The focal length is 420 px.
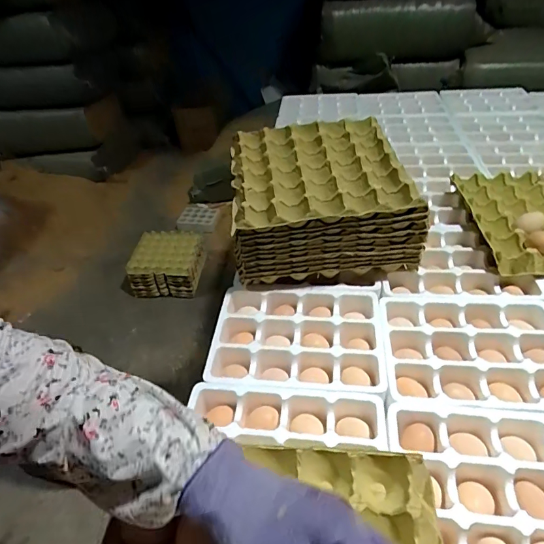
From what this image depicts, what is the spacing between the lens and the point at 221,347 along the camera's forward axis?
0.600m

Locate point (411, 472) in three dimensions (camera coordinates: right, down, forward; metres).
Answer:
(0.124, 0.179, 0.372)

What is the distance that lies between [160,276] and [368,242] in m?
1.352

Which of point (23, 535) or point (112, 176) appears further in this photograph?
point (112, 176)

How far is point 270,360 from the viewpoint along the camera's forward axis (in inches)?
23.56

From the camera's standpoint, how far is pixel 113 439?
0.934 feet

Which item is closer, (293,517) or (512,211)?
(293,517)

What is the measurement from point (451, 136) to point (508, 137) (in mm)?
147

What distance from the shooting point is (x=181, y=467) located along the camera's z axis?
27.2 cm

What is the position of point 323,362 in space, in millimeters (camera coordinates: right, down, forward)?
(75, 133, 607)

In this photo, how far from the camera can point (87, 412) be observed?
0.950 feet

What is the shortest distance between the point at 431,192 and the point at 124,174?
203.4 centimetres

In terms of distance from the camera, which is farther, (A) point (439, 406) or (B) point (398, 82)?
(B) point (398, 82)

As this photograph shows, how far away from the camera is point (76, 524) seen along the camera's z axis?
4.250 feet

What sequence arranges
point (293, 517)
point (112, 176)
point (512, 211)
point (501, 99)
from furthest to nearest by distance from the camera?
1. point (112, 176)
2. point (501, 99)
3. point (512, 211)
4. point (293, 517)

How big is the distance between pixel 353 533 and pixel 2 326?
28.1cm

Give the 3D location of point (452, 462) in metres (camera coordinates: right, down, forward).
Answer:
(0.198, 0.210, 0.458)

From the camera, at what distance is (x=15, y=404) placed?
0.943 ft

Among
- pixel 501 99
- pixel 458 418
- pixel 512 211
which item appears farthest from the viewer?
pixel 501 99

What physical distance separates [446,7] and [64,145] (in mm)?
1985

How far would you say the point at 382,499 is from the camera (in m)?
0.393

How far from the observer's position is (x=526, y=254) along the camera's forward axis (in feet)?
2.126

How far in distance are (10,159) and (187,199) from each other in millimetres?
971
